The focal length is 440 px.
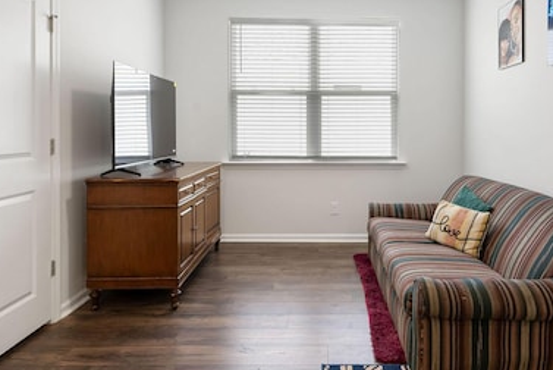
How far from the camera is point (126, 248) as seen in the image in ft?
10.2

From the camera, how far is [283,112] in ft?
15.3

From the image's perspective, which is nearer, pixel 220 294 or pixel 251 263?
pixel 220 294

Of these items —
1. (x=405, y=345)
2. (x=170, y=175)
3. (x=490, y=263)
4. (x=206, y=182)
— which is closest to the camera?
(x=405, y=345)

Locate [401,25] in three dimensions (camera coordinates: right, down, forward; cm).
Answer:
(131, -167, 442)

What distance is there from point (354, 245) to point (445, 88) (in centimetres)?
190

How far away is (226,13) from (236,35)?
0.81 feet

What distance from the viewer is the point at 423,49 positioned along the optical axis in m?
4.43

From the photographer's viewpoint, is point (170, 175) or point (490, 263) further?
point (170, 175)

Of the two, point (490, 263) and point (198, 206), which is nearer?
point (490, 263)

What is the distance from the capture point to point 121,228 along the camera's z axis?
3083 mm

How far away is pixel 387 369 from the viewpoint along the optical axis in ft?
7.40

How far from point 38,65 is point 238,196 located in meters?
2.45

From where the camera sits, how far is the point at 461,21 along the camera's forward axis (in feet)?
14.3

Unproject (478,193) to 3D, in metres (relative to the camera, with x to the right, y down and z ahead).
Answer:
(1.53, 0.06, 3.26)

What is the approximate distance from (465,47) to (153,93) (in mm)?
3114

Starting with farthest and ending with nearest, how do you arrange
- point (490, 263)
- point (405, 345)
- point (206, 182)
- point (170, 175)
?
point (206, 182)
point (170, 175)
point (490, 263)
point (405, 345)

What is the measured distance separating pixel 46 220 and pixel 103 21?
1.53 meters

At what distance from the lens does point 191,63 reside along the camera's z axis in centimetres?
465

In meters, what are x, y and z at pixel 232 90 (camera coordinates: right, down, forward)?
(-0.45, -1.01, 4.66)

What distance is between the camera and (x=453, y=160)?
4563 mm

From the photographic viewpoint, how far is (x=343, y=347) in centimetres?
251

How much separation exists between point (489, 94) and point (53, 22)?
3427 millimetres
